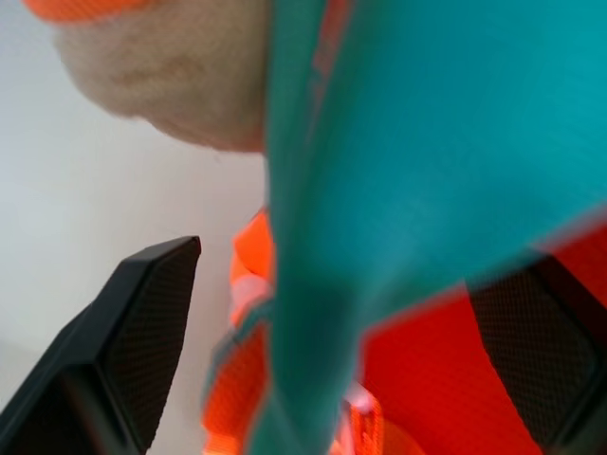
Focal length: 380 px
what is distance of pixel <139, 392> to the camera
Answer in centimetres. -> 6.8
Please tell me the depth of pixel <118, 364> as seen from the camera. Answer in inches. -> 2.4
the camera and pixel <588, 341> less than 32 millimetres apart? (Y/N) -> N.
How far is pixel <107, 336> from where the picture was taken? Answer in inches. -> 2.4
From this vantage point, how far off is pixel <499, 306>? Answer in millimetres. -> 81
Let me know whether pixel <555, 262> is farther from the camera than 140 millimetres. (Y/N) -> N.
